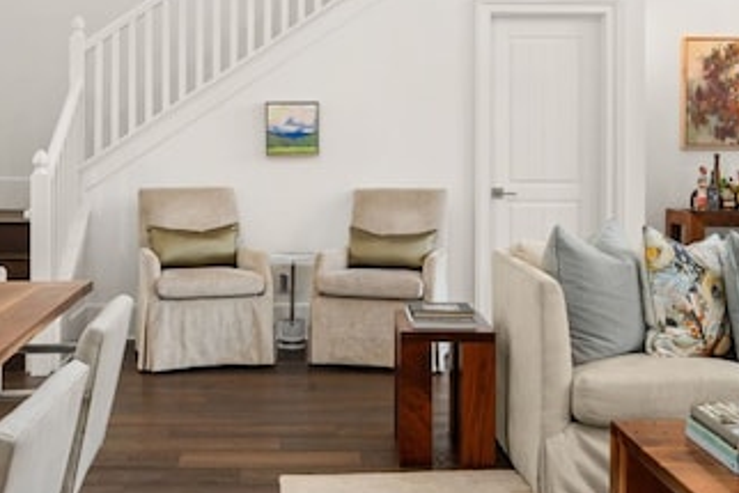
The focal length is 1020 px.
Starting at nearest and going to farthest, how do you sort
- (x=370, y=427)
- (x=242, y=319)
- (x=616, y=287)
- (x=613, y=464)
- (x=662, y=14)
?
(x=613, y=464) → (x=616, y=287) → (x=370, y=427) → (x=242, y=319) → (x=662, y=14)

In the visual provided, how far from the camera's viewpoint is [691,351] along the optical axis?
3.75 m

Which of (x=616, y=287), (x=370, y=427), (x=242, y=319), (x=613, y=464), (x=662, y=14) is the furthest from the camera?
(x=662, y=14)

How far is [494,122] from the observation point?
637 cm

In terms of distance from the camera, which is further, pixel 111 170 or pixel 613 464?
pixel 111 170

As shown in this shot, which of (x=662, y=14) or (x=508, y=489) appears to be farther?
(x=662, y=14)

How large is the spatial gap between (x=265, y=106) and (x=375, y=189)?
84 cm

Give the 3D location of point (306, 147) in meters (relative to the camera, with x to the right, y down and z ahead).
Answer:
(-0.39, -0.60, 6.17)

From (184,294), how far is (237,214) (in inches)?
34.4

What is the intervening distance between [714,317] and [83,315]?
152 inches

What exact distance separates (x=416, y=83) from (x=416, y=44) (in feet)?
0.79

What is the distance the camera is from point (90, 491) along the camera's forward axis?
360 cm

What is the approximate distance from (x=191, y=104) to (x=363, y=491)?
10.4ft

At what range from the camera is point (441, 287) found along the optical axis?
5820 millimetres

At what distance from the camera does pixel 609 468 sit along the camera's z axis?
3.42 m

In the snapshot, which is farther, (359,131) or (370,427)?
(359,131)

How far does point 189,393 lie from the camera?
5005 mm

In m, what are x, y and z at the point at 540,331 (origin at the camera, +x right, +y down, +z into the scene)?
(0.57, 0.28, 3.51)

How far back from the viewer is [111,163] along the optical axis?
20.0ft

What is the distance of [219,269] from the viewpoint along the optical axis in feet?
18.6

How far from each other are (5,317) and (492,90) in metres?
4.33

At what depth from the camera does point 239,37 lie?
285 inches

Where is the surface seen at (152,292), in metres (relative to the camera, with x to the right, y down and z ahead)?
(-1.16, 0.24, 5.39)
